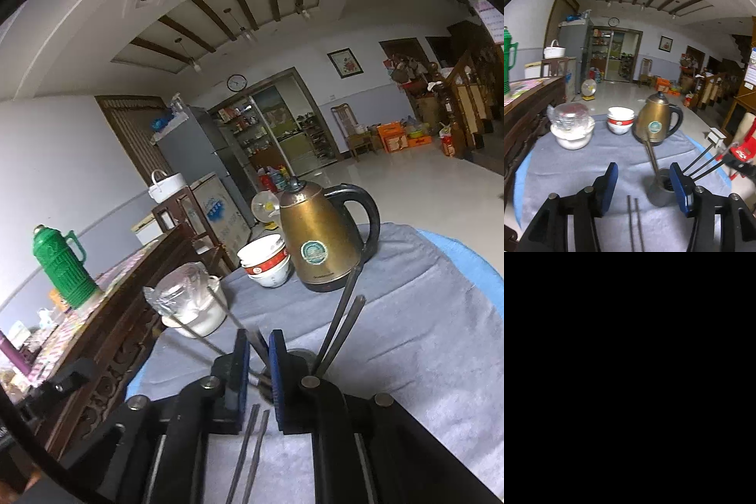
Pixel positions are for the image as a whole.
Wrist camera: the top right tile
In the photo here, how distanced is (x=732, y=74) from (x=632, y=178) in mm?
3986

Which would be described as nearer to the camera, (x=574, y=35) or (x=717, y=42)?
(x=574, y=35)

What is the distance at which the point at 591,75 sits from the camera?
3.79 meters

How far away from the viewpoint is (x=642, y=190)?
36.0 centimetres

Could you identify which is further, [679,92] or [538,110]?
[679,92]

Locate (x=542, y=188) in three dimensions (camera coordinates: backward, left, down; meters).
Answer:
(-0.290, 0.285, 0.188)

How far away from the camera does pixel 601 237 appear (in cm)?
21.3

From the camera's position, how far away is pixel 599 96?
9.220 feet

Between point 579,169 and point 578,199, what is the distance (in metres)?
0.37

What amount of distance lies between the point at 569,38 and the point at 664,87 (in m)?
3.34

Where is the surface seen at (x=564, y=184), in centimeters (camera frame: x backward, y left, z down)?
(-32.8, 21.2, 18.0)

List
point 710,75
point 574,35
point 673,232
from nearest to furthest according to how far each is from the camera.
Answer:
point 673,232, point 574,35, point 710,75

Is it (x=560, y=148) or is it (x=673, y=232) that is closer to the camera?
(x=673, y=232)

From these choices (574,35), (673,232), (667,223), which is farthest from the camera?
(574,35)

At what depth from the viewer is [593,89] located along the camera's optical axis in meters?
2.51

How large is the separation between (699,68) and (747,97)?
3.78m

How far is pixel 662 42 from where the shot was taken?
3.85m

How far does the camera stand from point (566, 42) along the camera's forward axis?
80.01 inches

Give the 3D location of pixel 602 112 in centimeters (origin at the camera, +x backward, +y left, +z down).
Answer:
(-216.3, 48.4, -23.9)

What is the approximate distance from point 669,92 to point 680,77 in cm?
113.0

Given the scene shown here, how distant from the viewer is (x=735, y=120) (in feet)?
5.56

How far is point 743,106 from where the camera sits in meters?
1.45

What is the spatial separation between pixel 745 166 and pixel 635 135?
49.4cm
